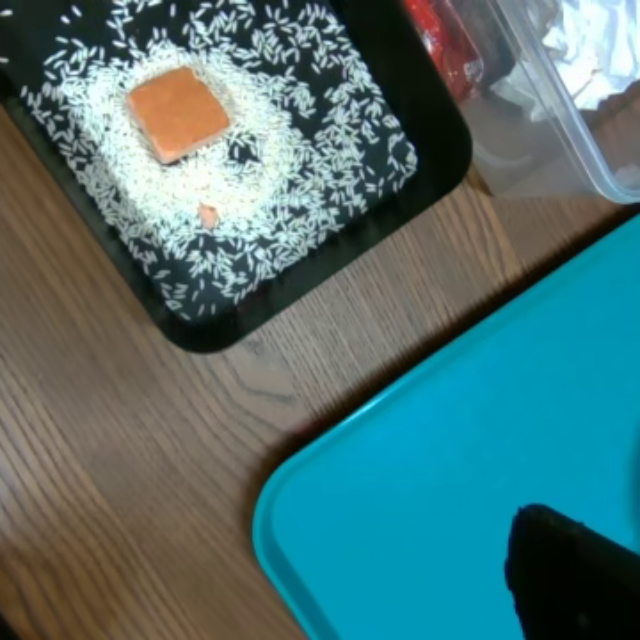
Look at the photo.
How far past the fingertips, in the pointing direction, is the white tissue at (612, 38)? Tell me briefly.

0.259 m ahead.

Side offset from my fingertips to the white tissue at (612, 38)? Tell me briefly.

Looks like 0.194 m to the right.

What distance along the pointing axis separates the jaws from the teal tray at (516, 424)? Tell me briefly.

Approximately 0.224 m.

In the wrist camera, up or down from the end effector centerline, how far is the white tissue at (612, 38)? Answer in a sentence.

It's 0.074 m up.

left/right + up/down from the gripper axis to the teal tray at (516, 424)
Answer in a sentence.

It's 0.175 m to the right and 0.143 m down.

